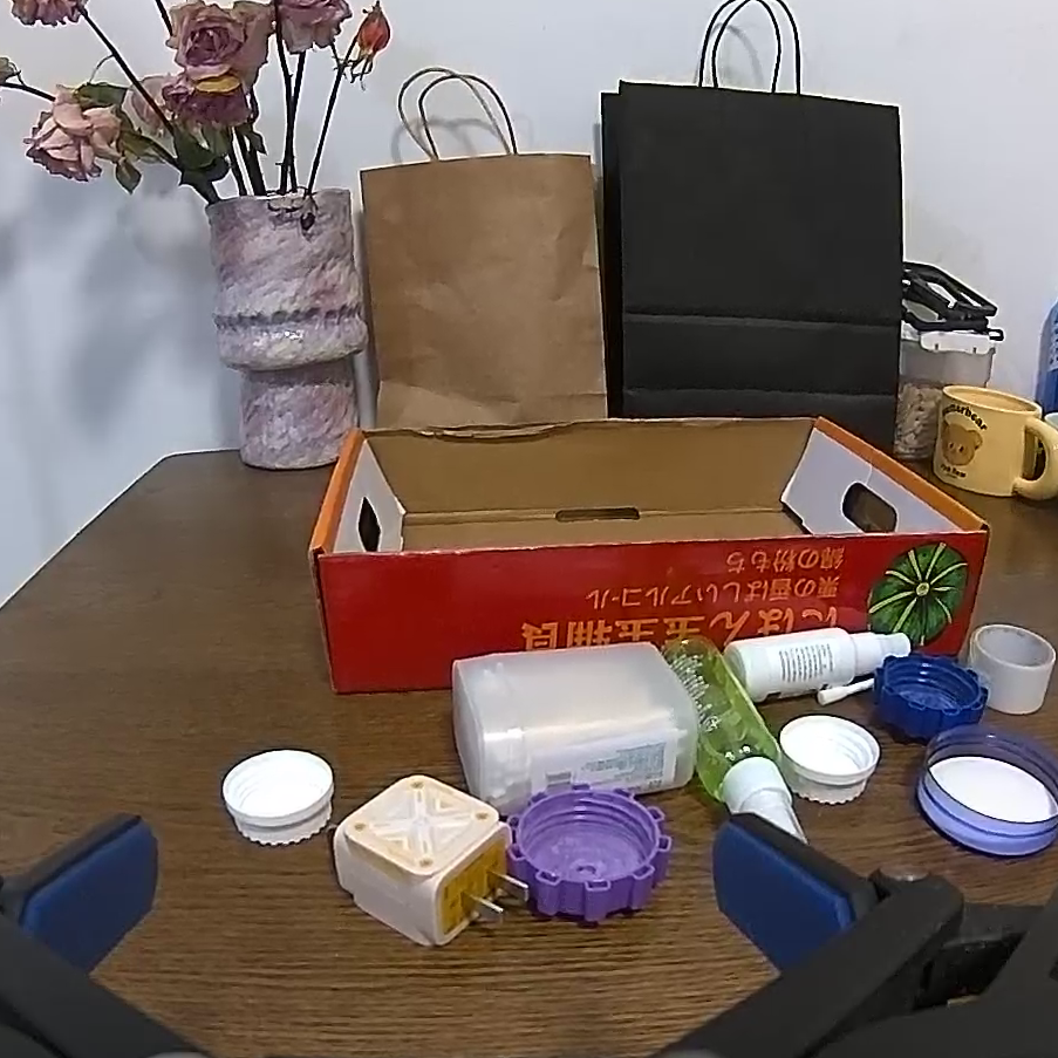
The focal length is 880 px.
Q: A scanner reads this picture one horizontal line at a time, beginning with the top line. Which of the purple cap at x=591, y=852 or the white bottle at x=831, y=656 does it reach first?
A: the white bottle
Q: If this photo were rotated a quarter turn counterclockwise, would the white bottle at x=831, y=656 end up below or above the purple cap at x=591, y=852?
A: above
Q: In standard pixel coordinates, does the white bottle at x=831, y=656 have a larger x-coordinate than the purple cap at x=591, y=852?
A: yes
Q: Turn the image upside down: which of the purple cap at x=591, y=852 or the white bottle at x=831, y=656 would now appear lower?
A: the white bottle
